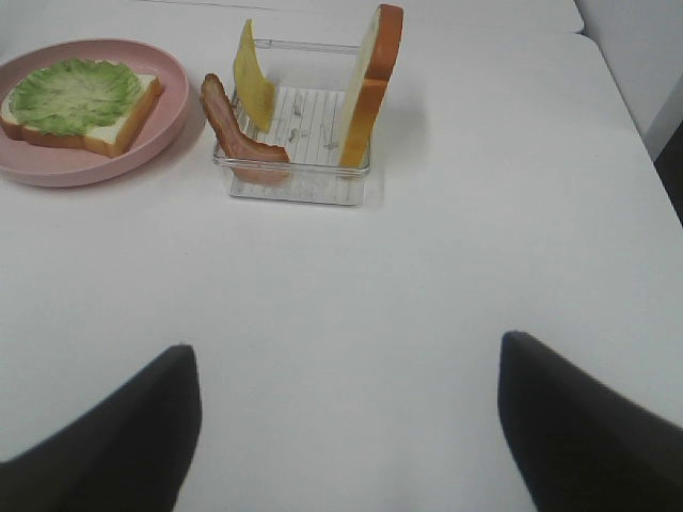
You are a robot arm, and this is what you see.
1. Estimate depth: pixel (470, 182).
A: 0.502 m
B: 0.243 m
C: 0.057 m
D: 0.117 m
A
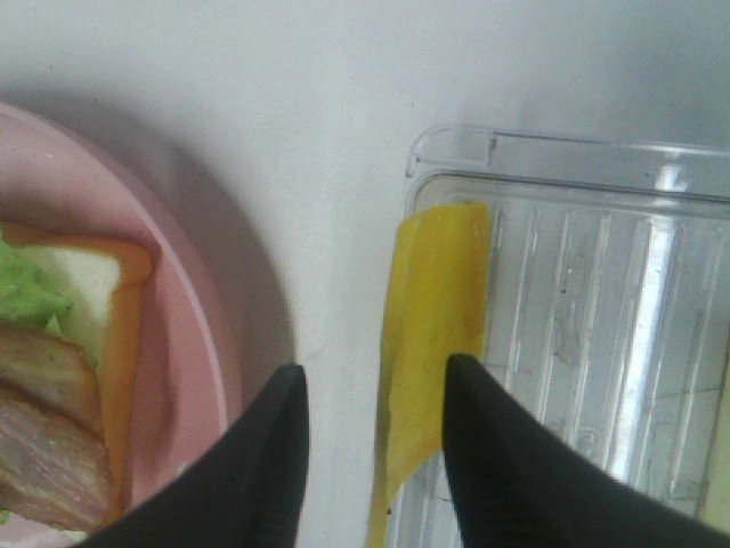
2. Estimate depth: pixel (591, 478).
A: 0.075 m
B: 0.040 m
A
